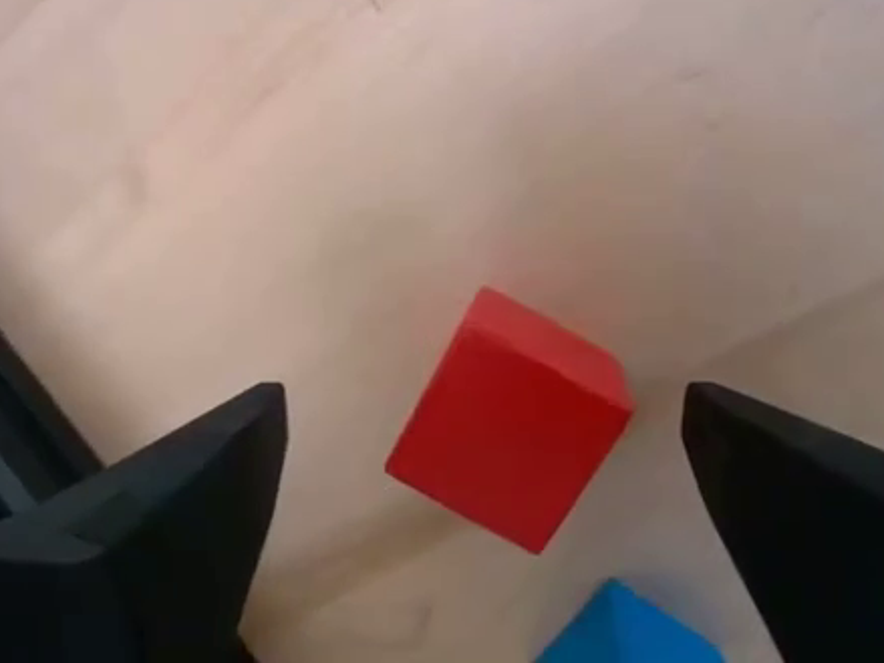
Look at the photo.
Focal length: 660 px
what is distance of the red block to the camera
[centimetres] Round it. ~10cm.
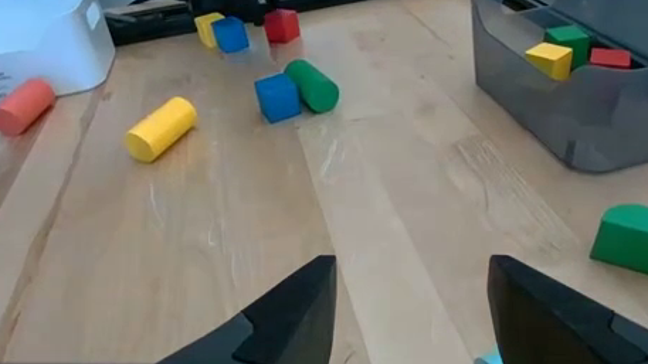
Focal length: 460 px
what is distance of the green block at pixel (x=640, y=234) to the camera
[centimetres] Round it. ~24cm.
